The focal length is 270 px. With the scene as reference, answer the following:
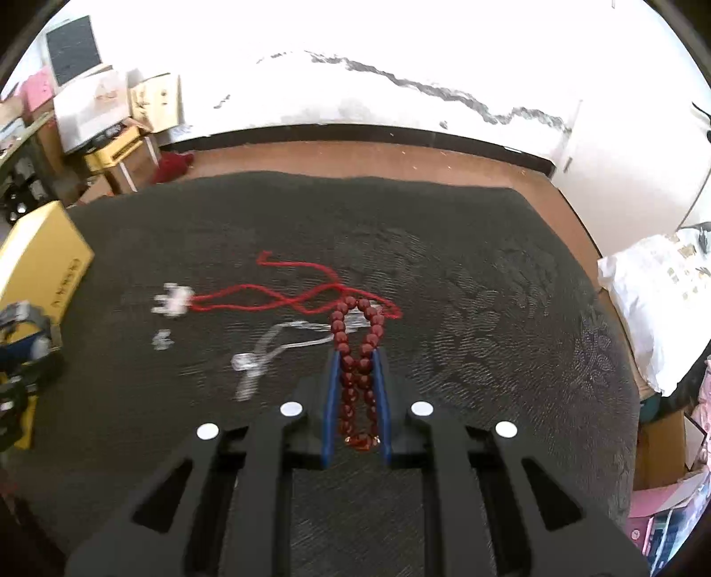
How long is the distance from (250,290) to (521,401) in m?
0.244

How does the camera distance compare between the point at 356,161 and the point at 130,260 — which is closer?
the point at 130,260

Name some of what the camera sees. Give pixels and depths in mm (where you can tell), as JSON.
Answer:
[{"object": "bracelet", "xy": [356, 355]}, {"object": "mat", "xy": [489, 275], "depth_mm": 244}, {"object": "red cord necklace", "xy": [276, 302]}]

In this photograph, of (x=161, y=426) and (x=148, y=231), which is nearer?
(x=161, y=426)

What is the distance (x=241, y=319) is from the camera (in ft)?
0.685

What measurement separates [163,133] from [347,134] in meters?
1.211

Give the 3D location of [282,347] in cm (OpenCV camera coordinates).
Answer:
(-5.6, 4.3, 19.7)

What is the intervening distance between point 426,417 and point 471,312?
0.166 metres

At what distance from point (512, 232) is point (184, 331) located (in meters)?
0.361

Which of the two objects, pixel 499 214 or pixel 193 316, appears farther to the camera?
pixel 499 214

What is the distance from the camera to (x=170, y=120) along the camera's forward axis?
1.031 metres

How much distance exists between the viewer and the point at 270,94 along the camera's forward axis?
3.626 feet

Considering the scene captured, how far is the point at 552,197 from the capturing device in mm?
1186

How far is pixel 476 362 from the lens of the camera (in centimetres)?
19.3

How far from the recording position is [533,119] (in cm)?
107.3

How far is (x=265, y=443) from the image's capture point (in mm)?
63

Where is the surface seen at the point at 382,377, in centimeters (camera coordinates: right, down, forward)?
(1.0, 3.3, 9.9)

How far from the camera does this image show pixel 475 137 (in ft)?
4.096
